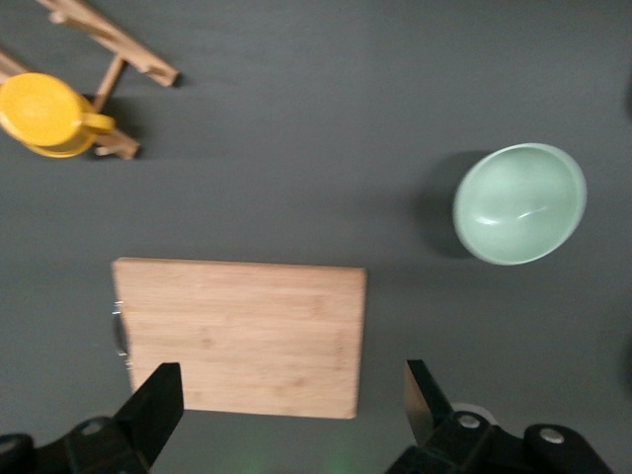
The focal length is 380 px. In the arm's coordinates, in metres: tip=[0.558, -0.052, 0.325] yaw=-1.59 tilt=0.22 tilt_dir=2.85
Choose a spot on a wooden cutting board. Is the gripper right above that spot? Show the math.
Wooden cutting board: at (264, 338)
Spot straight below the gripper: (325, 212)
Error right in the picture ~ -0.089 m
Error up in the picture ~ -0.175 m
Picture right, in the arm's axes = (cos(yaw), sin(yaw)) = (cos(-1.59), sin(-1.59)) = (-0.019, -1.000)
Picture up, in the arm's axes = (-sin(yaw), cos(yaw)) = (1.000, -0.019)
Move = error right * picture right + error up * picture up = -0.089 * (-0.019, -1.000) + (-0.175) * (1.000, -0.019) = (-0.173, 0.092) m
Goal = tip + move = (0.558, -0.052) + (-0.173, 0.092) = (0.385, 0.040) m
Distance to move = sqrt((-0.173)**2 + 0.092**2) = 0.196 m
Lined up (within 0.02 m)? 0.196 >= 0.02, so no
